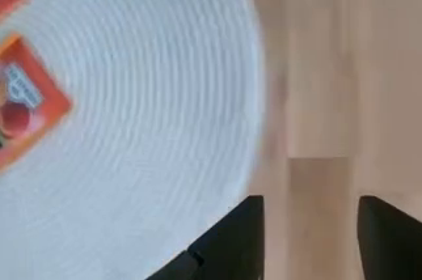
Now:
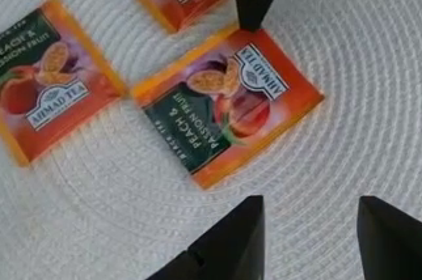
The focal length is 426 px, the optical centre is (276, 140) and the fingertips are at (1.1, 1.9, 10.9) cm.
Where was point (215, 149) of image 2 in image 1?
out of view
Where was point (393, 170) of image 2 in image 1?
[126, 162]
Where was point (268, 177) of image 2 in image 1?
[32, 169]
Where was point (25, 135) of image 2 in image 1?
out of view
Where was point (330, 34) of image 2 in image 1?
[84, 48]
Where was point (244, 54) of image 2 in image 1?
[9, 71]
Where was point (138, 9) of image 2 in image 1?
out of view
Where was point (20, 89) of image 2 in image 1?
out of view
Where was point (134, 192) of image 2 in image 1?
out of view
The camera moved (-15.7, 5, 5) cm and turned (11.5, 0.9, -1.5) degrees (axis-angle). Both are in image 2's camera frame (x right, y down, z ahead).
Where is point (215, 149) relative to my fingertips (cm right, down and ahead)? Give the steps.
In image 1: out of view, so can't triangulate
Depth ≈ 20.9 cm
Right of the camera = (x − centre x) × depth / focal length = (215 − 276) × 20.9 / 426 = -3.0 cm
Down from the camera = (y − centre y) × depth / focal length = (149 − 140) × 20.9 / 426 = 0.4 cm
From the fingertips = (right, down, depth) − fingertips = (-3.0, 0.4, 20.9) − (1.1, 1.9, 10.9) = (-4.1, -1.5, 10.0) cm
Would closing now pinch that exact spot? no
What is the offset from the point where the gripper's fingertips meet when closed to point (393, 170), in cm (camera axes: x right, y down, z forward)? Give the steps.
In image 1: (126, 162)
Lens distortion: small
Corrected for the turn = (126, 162) rotated by (-11.5, -0.9, 1.5) degrees = (112, 246)
Disparity in x = 112 − 393 = -281 px
Pixels from centre = 112 − 276 = -164 px
Depth = (focal length × move right − pixels from centre × move ahead) / disparity = (426 × (-15.7) − (-164) × 5) / (-281) = (-6688.2 − (-820)) / (-281) = -5868.2 / (-281) = 20.9 cm
Right of the camera = (x − centre x) × depth / focal length = (393 − 276) × 20.9 / 426 = 5.7 cm
Down from the camera = (y − centre y) × depth / focal length = (170 − 140) × 20.9 / 426 = 1.5 cm
From the fingertips = (right, down, depth) − fingertips = (5.7, 1.5, 20.9) − (1.1, 1.9, 10.9) = (4.6, -0.4, 10.0) cm
Would closing now pinch that exact spot? no
